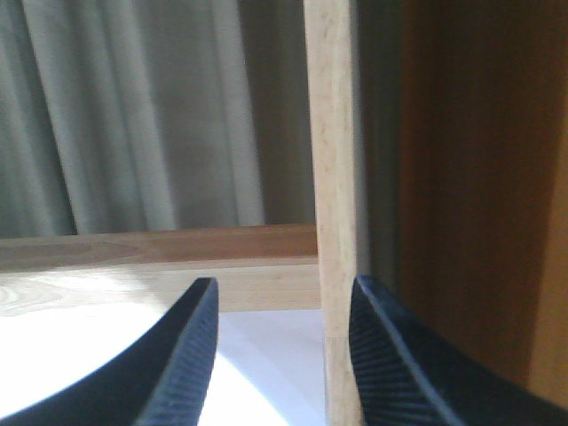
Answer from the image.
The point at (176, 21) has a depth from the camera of 23 inches.
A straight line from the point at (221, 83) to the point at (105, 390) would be 22 inches long.
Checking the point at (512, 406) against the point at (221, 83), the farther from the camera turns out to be the point at (221, 83).
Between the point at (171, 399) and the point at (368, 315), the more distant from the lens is the point at (368, 315).
